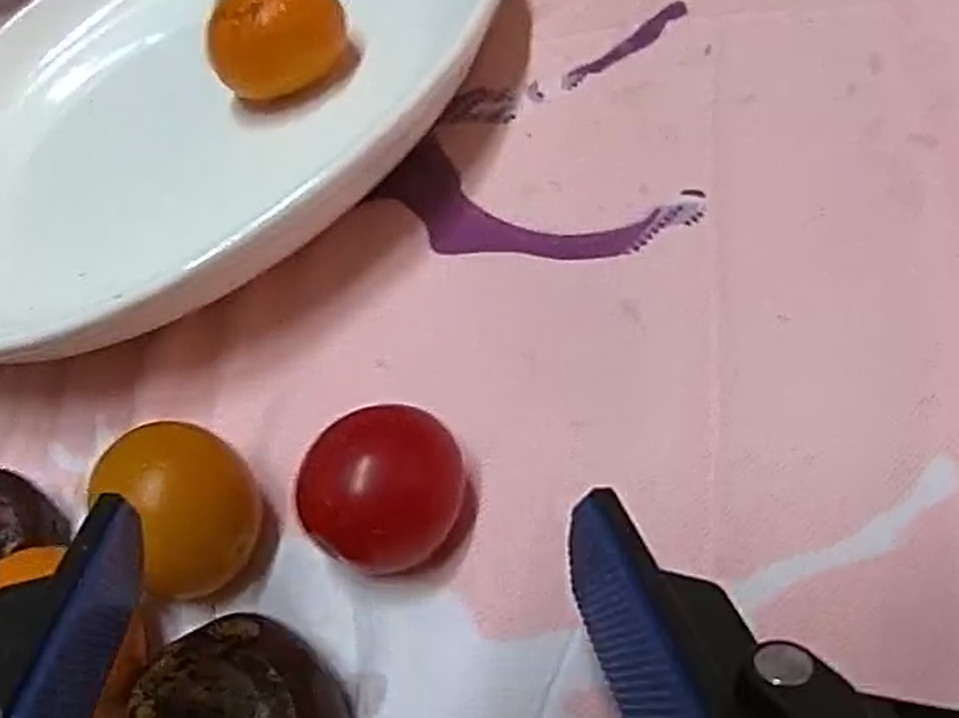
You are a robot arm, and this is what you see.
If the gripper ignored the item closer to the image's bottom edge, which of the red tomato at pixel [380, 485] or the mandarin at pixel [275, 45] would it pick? the mandarin
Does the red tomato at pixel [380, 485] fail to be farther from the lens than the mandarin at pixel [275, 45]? yes
